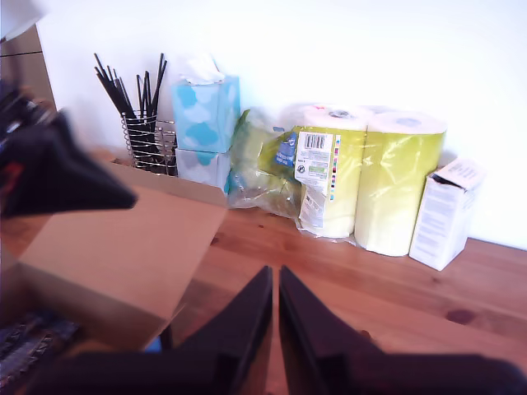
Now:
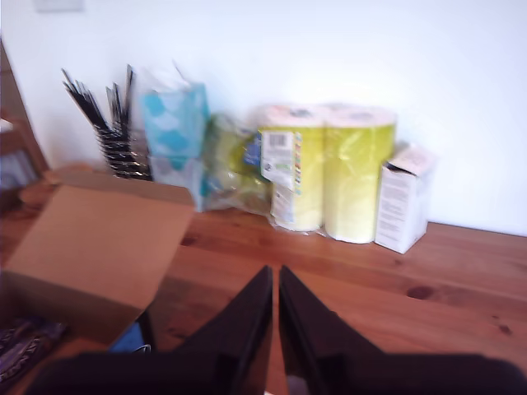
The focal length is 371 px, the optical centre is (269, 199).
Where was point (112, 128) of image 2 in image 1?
[139, 117]
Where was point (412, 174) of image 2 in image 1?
[461, 187]
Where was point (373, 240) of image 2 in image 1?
[407, 254]
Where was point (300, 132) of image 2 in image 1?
[340, 134]
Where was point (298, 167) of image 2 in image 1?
[334, 171]
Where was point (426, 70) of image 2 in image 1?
[482, 75]
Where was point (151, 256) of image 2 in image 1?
[177, 258]
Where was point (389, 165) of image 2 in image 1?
[434, 176]
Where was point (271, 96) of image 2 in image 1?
[307, 93]
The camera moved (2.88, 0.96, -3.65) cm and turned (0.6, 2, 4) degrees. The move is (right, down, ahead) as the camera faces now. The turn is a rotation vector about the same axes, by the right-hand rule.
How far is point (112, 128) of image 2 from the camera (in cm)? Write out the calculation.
In image 1: (139, 117)
Lens distortion: small
With the camera's turn undone = (139, 117) rotated by (-0.6, -2, -4) degrees = (119, 130)
Shift in x = 119 - 112 = 7 px, too small to triangulate
Depth ≈ 86.0 cm
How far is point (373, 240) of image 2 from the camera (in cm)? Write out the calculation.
In image 1: (407, 254)
Lens distortion: small
With the camera's turn undone = (407, 254) rotated by (-0.6, -2, -4) degrees = (396, 248)
Shift in x = 396 - 373 = 23 px
Pixels from centre = 396 - 269 = 127 px
Depth = (focal length · move right - pixels from centre · move ahead) / shift = (371 · 2.88 - 127 · (-3.65)) / 23 = (1068.48 - (-463.55)) / 23 = 1532.03 / 23 = 66.6 cm
